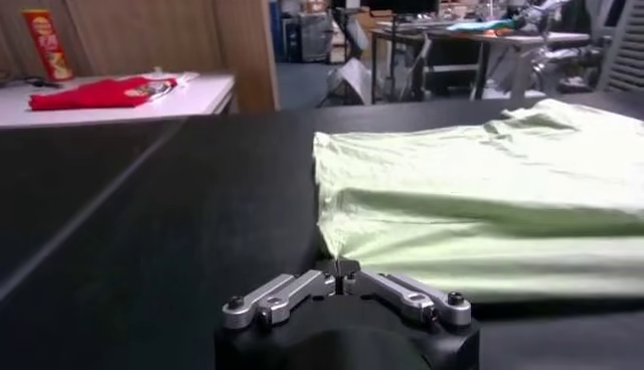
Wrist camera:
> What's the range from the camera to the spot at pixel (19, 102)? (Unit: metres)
0.822
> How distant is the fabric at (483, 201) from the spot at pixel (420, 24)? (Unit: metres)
2.935
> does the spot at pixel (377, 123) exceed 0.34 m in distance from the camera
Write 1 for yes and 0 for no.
1
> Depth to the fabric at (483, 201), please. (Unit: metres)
0.297
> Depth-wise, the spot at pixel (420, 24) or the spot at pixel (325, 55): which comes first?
spot at pixel (420, 24)
